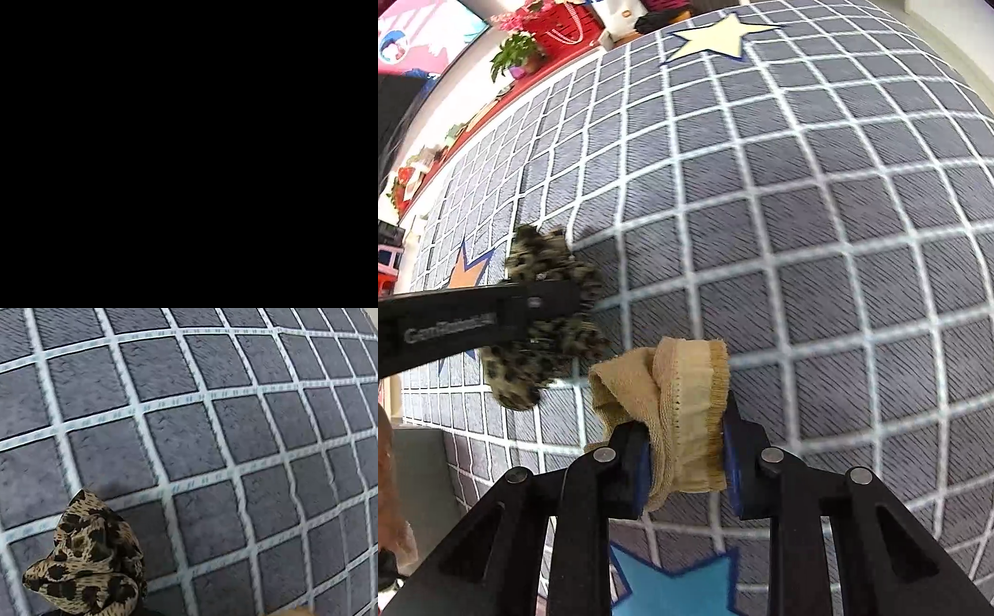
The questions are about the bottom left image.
I'd like to know which is nearer the camera: the leopard-print cloth near (94, 564) or the spot at pixel (280, 403).
The closer one is the leopard-print cloth near (94, 564).

Tell me how far into the scene the grey grid carpet near (108, 398) sits, measured from the camera. No need to be exact.
Around 13cm.

Which object, the spot at pixel (347, 603) or the spot at pixel (81, 483), has more distance to the camera?
The spot at pixel (347, 603) is the farther one.

depth from camera for the spot at pixel (27, 361)
No need to be exact.
Depth: 12cm.

Give me the range from the camera to the spot at pixel (244, 355). No need to be exact.
Roughly 16cm.

dist the leopard-print cloth near (94, 564) to the grey grid carpet near (108, 398)? No need to be exact.
roughly 8cm

